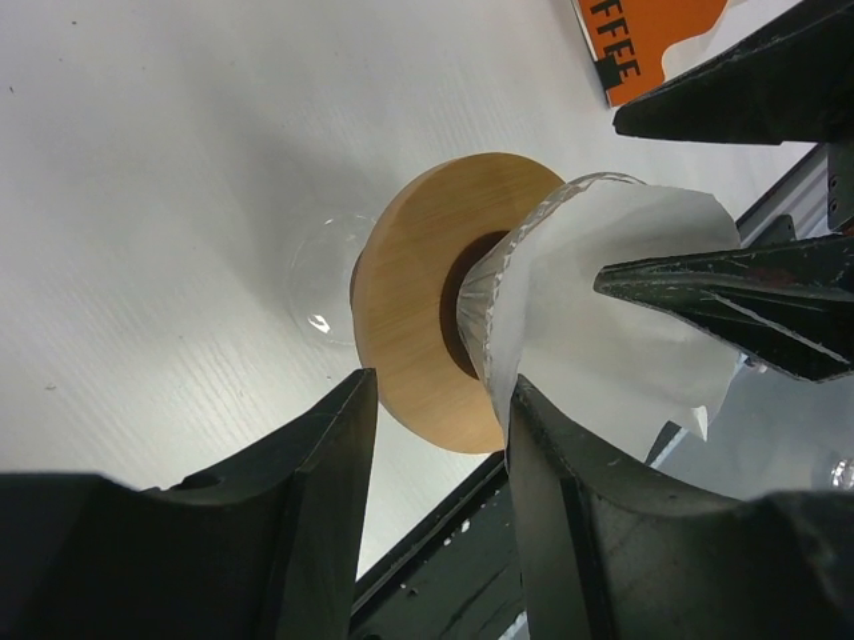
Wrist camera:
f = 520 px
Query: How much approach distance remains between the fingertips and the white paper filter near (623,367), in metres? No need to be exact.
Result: The white paper filter near (623,367) is 0.03 metres ahead.
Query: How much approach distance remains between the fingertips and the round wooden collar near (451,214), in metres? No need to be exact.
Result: The round wooden collar near (451,214) is 0.07 metres ahead.
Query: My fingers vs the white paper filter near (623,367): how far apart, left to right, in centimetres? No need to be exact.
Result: Something like 7 centimetres right.
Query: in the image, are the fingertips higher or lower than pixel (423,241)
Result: In the image, the fingertips appear lower than pixel (423,241).
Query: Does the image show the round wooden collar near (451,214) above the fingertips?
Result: Yes.
